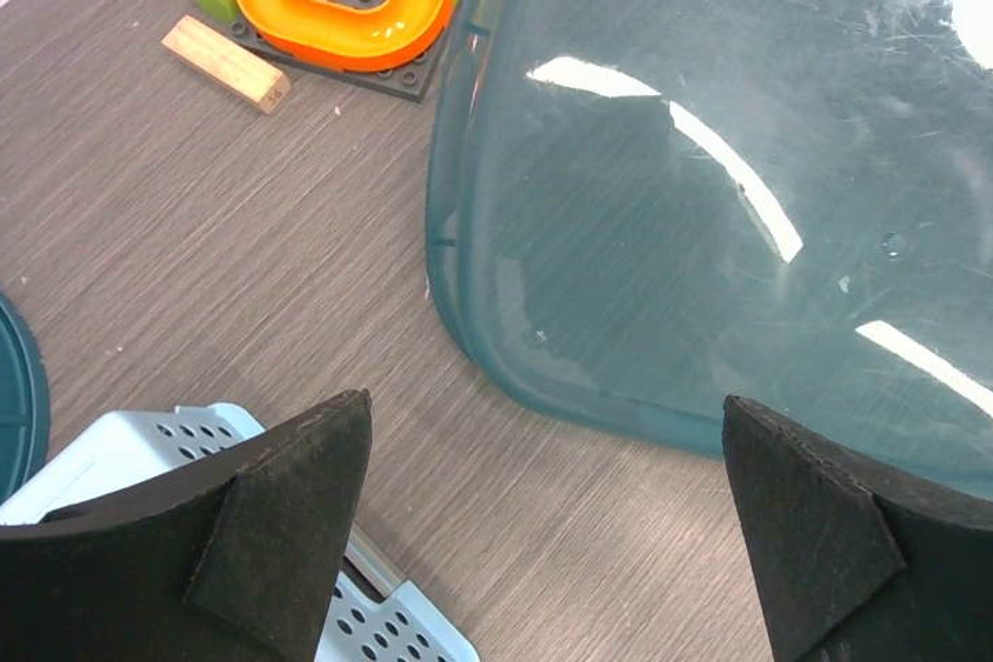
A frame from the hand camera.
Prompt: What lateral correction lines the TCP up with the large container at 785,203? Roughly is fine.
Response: Right by 140 millimeters

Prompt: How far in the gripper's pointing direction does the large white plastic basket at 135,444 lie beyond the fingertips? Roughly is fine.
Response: 37 millimeters

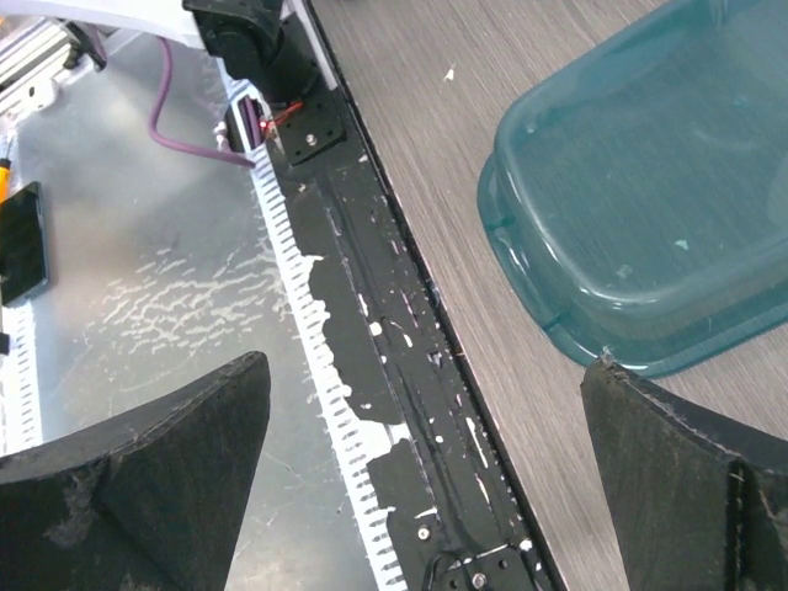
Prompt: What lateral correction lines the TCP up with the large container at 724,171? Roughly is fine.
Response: Right by 184 millimeters

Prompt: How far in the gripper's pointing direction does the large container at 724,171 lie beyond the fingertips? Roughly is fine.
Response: 193 millimeters

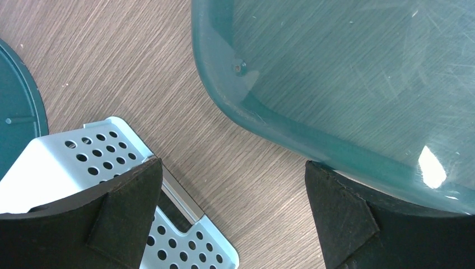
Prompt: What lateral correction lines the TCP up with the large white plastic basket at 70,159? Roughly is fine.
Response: Left by 128 millimeters

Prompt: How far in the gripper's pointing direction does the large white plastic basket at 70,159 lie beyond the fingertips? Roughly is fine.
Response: 23 millimeters

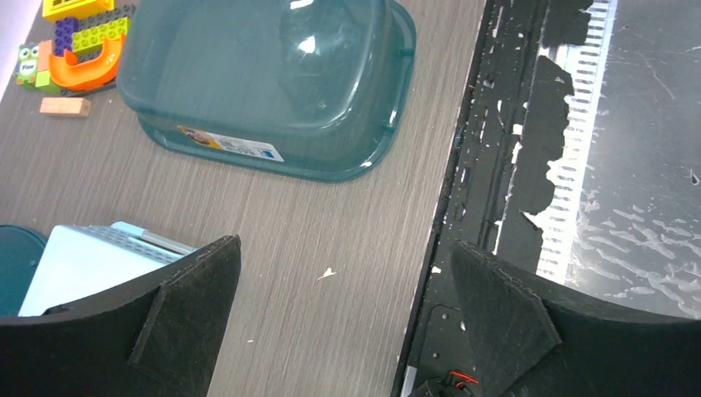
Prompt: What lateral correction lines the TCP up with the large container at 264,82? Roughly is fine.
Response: Left by 87 millimeters

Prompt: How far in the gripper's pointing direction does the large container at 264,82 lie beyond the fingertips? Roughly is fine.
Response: 251 millimeters

